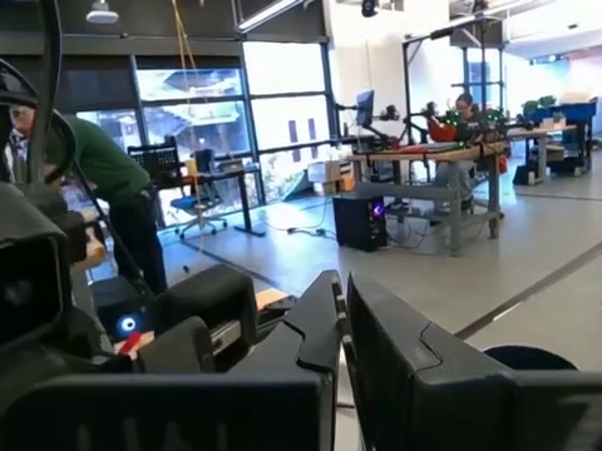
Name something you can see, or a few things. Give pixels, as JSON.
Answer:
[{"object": "person", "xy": [102, 176]}]

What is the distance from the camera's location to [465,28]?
171.54 inches

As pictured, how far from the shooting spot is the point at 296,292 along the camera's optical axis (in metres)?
2.92

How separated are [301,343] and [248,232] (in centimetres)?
462.9

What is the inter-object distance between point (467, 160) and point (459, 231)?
0.56m

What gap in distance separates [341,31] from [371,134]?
1769 millimetres

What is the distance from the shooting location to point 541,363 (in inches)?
12.97

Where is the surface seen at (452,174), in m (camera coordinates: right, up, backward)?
(1.241, 0.417, -3.307)

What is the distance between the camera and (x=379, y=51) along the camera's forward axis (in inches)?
198.86

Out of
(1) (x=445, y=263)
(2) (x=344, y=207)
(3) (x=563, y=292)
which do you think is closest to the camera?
(3) (x=563, y=292)

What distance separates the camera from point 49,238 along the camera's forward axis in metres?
0.14

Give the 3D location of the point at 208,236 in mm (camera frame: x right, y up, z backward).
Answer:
(-1069, -123, -4803)

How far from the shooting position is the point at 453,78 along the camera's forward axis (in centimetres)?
482.4

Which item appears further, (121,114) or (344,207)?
(121,114)

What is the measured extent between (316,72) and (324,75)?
115 mm

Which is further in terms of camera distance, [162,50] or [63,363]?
[162,50]

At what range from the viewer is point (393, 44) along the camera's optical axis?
5019 millimetres

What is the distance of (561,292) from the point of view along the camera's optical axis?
7.723ft
